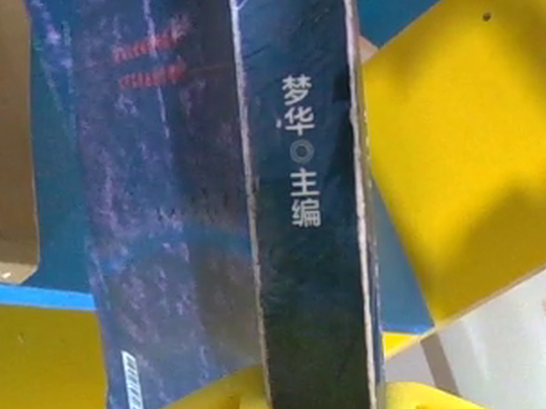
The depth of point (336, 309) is 2.8 in.
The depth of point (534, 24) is 16.8 in.
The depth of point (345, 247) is 2.7 in.
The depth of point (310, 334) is 2.8 in.
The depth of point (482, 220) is 17.1 in.
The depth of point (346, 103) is 2.6 in.
